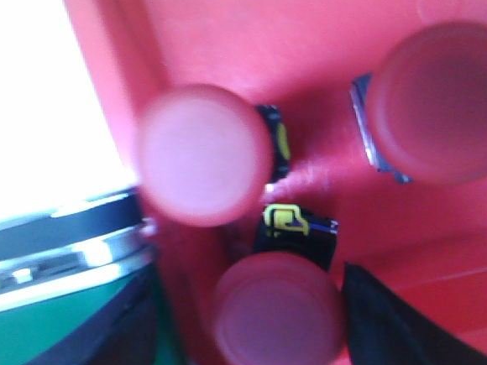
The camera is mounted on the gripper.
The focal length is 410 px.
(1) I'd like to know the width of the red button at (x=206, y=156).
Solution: 0.036 m
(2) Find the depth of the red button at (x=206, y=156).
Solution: 0.108 m
